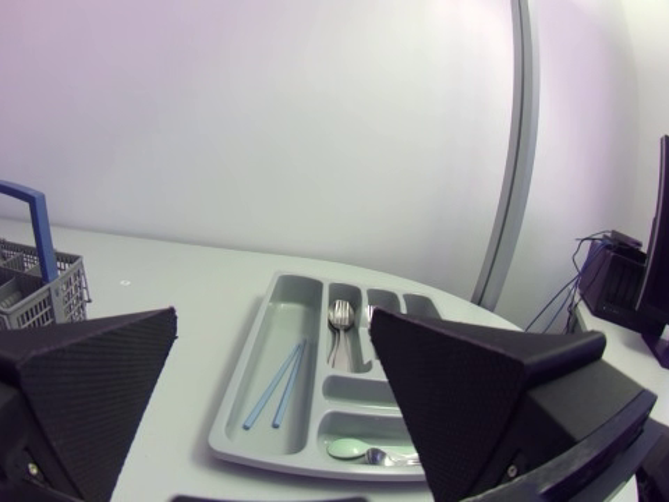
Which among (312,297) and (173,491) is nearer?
(173,491)

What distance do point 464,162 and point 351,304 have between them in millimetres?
581

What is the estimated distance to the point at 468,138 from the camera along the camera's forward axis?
82.4cm

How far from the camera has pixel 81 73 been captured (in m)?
0.53

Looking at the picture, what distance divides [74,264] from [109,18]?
731mm

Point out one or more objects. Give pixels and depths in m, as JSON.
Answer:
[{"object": "spoon", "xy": [363, 451], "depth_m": 0.267}]

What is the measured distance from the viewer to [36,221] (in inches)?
7.33

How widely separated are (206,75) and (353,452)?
0.78m

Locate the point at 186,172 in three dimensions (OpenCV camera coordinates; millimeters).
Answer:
(-359, -193, 697)

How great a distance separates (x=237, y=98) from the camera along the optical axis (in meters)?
0.67

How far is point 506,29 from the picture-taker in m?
0.73

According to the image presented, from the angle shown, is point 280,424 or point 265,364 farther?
point 265,364

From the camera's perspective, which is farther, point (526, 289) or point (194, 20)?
point (526, 289)

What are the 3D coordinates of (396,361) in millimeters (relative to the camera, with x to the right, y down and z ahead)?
(19, 32, 87)

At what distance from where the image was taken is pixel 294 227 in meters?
0.80

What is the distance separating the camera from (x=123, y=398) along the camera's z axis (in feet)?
0.19

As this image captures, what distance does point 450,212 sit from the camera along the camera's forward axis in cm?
88.3

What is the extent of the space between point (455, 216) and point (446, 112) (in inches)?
11.78
